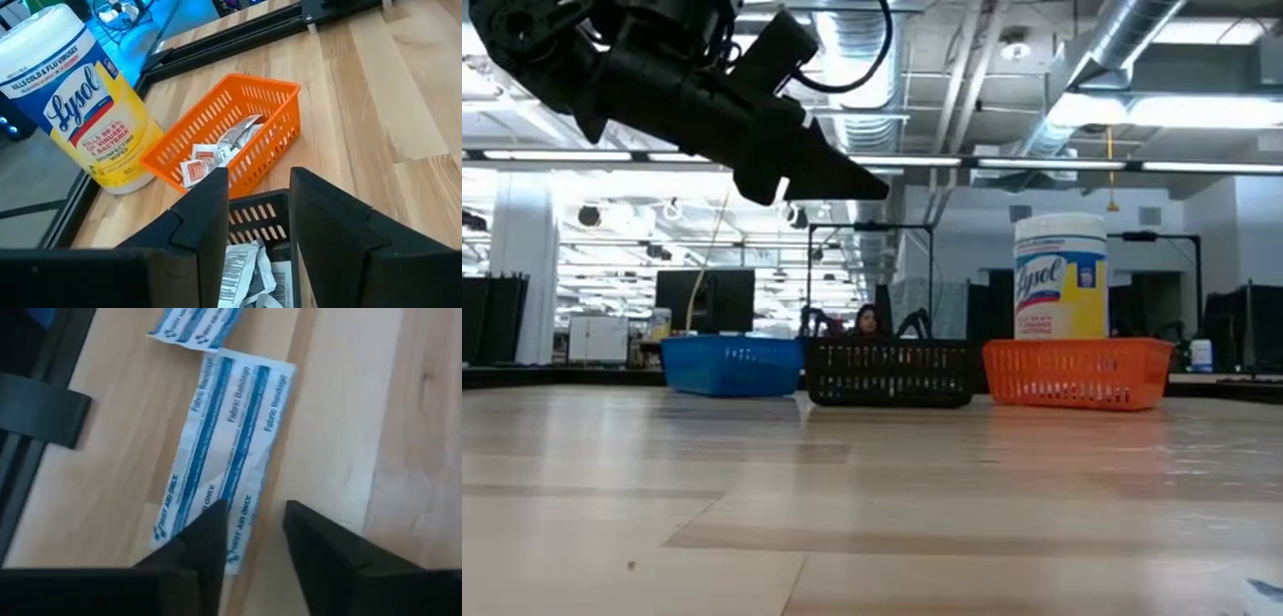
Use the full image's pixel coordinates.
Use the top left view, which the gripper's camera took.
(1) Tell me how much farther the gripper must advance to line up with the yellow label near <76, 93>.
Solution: 232 mm
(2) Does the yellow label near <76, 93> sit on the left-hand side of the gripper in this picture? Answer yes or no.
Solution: Yes
